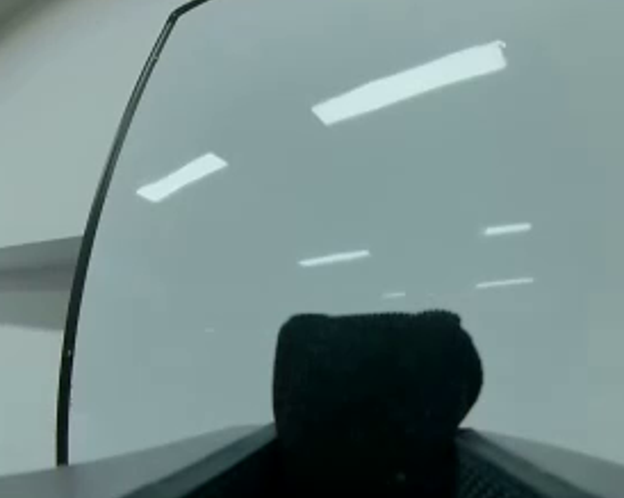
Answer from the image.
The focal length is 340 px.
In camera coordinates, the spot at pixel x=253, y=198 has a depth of 23.3 centimeters.
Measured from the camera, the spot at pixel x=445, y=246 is 16.4 centimeters away.
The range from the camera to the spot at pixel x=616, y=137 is 13.8 centimeters.
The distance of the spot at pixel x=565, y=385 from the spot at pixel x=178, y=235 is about 26.0 centimeters.
